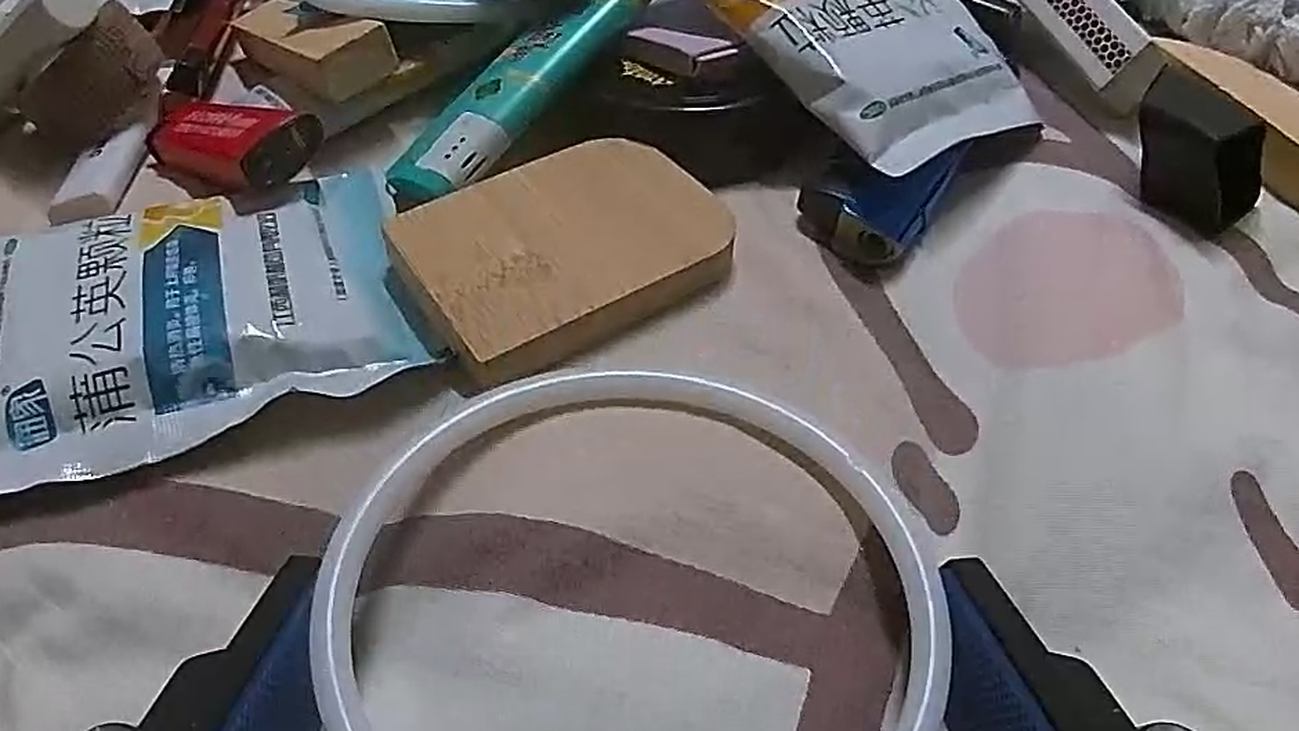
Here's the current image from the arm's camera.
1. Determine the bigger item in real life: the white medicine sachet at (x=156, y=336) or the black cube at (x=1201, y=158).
white medicine sachet
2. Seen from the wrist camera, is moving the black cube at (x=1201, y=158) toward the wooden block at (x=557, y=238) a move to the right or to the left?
left
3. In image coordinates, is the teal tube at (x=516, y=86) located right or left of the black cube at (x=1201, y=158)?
left
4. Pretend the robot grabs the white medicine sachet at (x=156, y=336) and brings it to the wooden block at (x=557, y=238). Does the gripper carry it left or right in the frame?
right
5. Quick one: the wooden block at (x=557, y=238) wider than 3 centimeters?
yes
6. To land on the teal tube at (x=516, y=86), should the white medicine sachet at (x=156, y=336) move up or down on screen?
up
